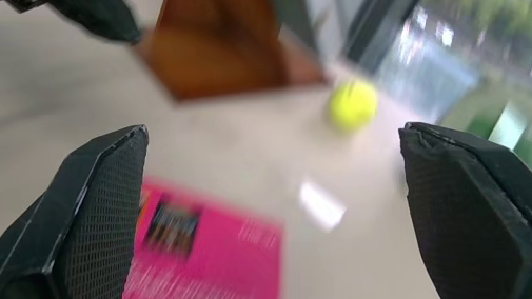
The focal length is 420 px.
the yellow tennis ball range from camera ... 0.486 m
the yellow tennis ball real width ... 0.056 m
